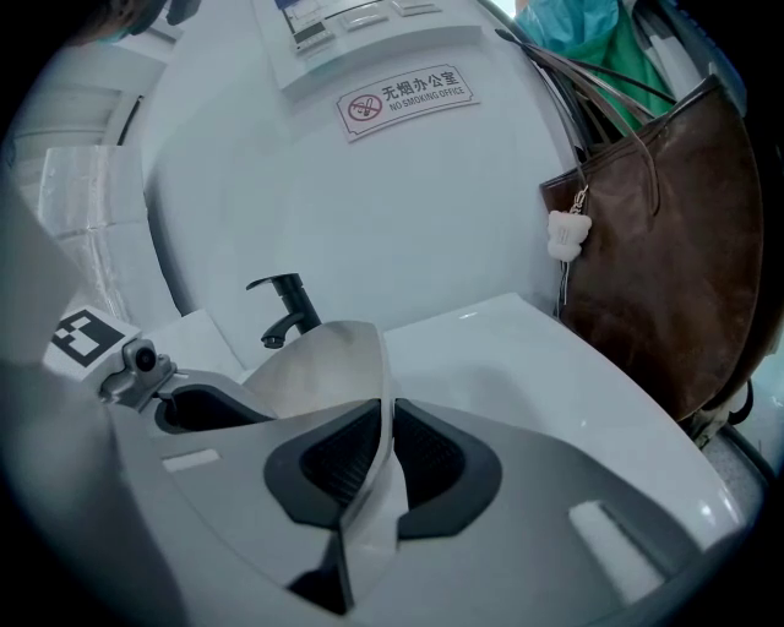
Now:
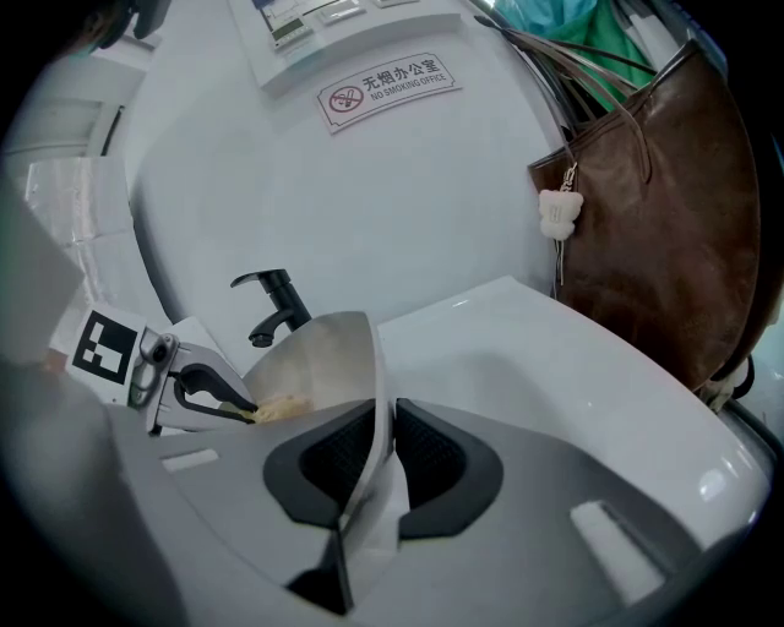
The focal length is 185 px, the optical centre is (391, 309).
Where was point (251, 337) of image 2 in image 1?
[263, 339]
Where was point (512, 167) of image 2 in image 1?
[524, 183]
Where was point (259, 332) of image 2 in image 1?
[271, 334]
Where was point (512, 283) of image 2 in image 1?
[516, 300]
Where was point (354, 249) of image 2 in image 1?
[366, 257]
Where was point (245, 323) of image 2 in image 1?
[254, 321]
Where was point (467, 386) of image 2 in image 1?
[466, 397]
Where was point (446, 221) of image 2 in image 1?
[456, 235]
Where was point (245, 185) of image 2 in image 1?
[262, 187]
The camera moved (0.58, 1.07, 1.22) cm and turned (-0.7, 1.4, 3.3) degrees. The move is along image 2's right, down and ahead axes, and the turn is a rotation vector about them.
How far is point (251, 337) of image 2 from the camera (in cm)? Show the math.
In image 1: (263, 339)
Lens distortion: too large to triangulate
Depth ≈ 18.5 cm
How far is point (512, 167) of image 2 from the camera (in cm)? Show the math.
In image 1: (524, 183)
Lens distortion: too large to triangulate
Depth ≈ 24.7 cm
